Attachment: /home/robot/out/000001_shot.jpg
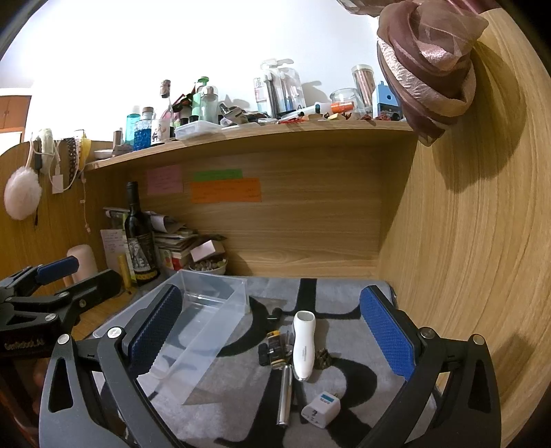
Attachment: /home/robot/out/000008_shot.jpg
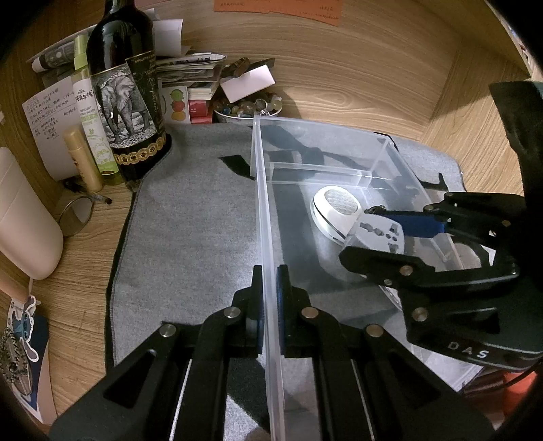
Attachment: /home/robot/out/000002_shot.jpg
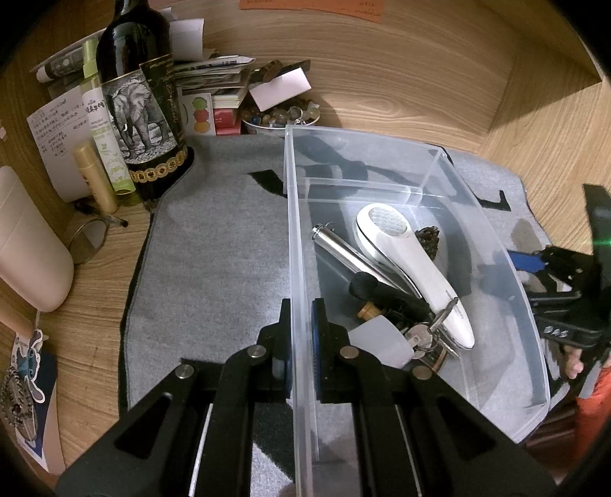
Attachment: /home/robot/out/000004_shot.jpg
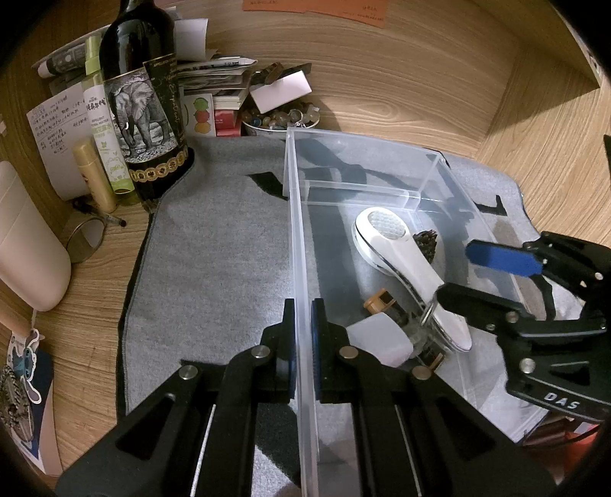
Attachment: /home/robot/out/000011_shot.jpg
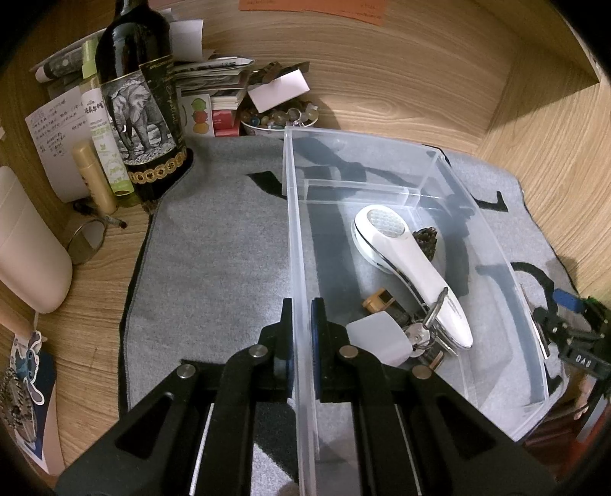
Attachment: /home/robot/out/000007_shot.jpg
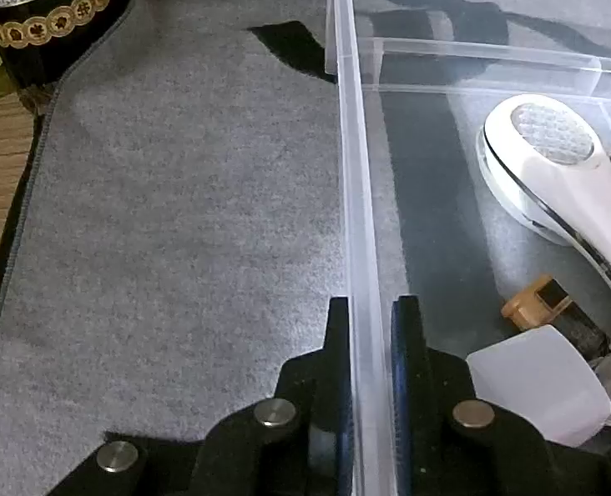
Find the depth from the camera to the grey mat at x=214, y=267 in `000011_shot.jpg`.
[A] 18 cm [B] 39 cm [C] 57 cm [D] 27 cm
A
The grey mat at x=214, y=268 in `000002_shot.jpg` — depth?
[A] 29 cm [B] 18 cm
B
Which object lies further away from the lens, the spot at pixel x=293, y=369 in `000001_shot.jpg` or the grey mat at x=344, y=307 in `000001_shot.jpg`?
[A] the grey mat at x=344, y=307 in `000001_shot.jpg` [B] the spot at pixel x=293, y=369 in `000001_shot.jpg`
A
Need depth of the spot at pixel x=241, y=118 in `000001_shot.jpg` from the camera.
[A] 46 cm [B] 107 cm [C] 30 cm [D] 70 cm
C
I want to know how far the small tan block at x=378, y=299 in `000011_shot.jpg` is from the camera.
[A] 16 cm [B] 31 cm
A
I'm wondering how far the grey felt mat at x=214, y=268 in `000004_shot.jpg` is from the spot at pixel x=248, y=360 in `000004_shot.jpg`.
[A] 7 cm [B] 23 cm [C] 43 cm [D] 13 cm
D
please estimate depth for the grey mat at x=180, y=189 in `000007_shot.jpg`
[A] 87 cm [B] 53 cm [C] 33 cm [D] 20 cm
D
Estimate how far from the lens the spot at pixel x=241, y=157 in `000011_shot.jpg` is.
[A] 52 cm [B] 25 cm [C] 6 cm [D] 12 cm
B
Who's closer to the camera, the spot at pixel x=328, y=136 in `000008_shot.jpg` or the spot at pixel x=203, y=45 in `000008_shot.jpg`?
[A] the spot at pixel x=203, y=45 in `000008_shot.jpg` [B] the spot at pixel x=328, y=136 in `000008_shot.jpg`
B
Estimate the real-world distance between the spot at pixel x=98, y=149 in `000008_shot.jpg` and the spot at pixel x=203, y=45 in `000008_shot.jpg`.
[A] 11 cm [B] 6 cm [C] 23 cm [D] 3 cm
C
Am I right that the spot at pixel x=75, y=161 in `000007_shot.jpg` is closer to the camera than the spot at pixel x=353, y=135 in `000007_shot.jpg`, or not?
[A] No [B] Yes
A
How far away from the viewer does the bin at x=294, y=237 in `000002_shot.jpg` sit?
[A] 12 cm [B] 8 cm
A
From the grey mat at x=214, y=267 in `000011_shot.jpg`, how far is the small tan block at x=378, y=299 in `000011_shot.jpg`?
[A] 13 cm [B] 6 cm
A
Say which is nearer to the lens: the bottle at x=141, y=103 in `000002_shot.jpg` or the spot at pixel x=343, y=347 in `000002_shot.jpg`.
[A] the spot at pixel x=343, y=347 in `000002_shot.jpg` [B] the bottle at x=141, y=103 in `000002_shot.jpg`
A
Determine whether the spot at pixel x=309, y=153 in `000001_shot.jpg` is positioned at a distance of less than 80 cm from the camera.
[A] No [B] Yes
B
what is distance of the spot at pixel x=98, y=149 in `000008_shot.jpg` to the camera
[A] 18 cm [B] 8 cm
A
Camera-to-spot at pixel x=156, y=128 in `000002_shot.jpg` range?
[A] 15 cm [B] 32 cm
A
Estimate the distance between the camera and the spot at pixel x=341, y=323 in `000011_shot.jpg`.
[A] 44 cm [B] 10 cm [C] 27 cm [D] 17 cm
D
